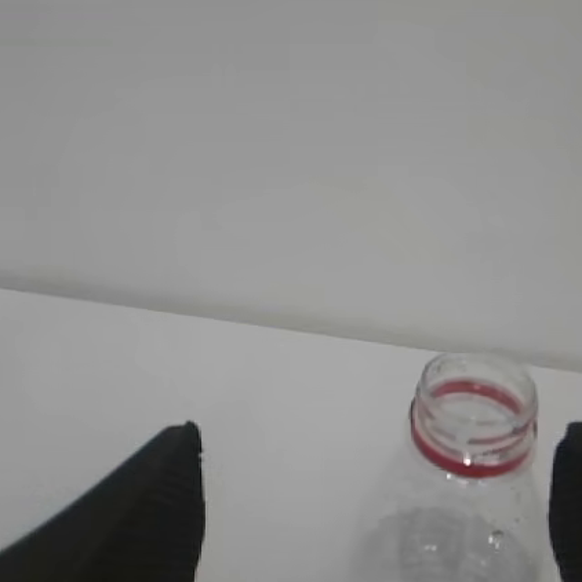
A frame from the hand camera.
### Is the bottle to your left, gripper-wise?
No

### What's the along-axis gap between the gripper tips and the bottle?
4.3cm

